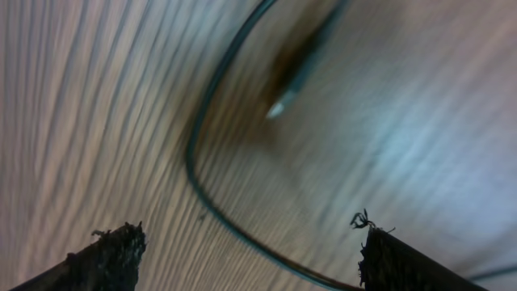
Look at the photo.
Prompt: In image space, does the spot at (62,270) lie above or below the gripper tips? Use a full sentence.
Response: The spot at (62,270) appears below the gripper tips in the image.

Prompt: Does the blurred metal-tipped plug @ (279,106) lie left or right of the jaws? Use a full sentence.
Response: With respect to the fingers, the blurred metal-tipped plug @ (279,106) is located on the right.

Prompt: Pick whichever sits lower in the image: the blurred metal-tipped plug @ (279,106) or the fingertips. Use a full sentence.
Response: The fingertips are lower in the image.

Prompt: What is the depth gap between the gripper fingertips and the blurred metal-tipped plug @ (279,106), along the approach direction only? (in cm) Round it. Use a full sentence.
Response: Depth-wise, along the approach, the blurred metal-tipped plug @ (279,106) lies in front of the fingers by 6 centimetres.

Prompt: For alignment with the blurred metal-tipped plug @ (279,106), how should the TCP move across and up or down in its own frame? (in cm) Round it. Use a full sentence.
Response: In the tool frame, pointing the fingers straight at the blurred metal-tipped plug @ (279,106) calls for a shift of 1 centimetre to the right and 3 centimetres up.

